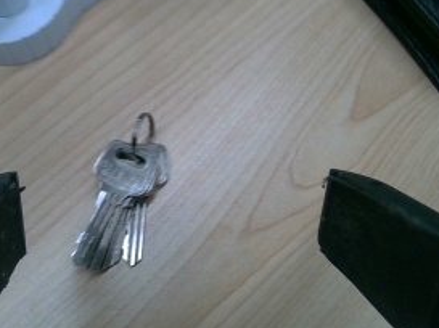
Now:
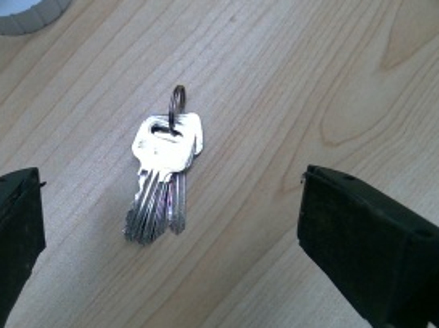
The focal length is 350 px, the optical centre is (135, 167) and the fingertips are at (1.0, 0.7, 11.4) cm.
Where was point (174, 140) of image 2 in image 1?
[138, 166]
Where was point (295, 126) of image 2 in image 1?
[263, 166]
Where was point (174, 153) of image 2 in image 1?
[136, 178]
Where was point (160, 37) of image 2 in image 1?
[138, 77]
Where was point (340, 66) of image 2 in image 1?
[309, 114]
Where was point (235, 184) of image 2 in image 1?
[198, 219]
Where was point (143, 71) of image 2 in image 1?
[118, 104]
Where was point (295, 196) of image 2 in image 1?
[263, 236]
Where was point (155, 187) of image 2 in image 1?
[112, 211]
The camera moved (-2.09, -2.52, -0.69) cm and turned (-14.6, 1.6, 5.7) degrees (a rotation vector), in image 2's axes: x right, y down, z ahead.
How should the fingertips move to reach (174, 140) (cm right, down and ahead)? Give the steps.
Same point in image 1: (138, 166)
Lens distortion: small
Corrected for the turn = (138, 166) rotated by (14.6, -1.6, -5.7) degrees = (123, 75)
Parallax in y = 75 - 140 = -65 px
Pixels from centre = 75 - 167 = -92 px
Depth = (focal length * move down - pixels from centre * move ahead) / parallax = (350 * (-2.52) - (-92) * (-0.69)) / (-65) = (-882 - 63.48) / (-65) = -945.48 / (-65) = 14.5 cm
Right of the camera = (x - centre x) * depth / focal length = (174 - 135) * 14.5 / 350 = 1.6 cm
Down from the camera = (y - centre y) * depth / focal length = (140 - 167) * 14.5 / 350 = -1.1 cm
Offset = (right, down, depth) - fingertips = (1.6, -1.1, 14.5) - (1.0, 0.7, 11.4) = (0.6, -1.8, 3.1) cm
Between the fingers? no
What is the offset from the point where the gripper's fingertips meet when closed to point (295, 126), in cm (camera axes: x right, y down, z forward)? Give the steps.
Same point in image 1: (263, 166)
Lens distortion: small
Corrected for the turn = (263, 166) rotated by (14.6, -1.6, -5.7) degrees = (251, 63)
Parallax in y = 63 - 126 = -63 px
Pixels from centre = 63 - 167 = -104 px
Depth = (focal length * move down - pixels from centre * move ahead) / parallax = (350 * (-2.52) - (-104) * (-0.69)) / (-63) = (-882 - 71.76) / (-63) = -953.76 / (-63) = 15.1 cm
Right of the camera = (x - centre x) * depth / focal length = (295 - 135) * 15.1 / 350 = 6.9 cm
Down from the camera = (y - centre y) * depth / focal length = (126 - 167) * 15.1 / 350 = -1.8 cm
Offset = (right, down, depth) - fingertips = (6.9, -1.8, 15.1) - (1.0, 0.7, 11.4) = (5.9, -2.5, 3.7) cm
Between the fingers? no
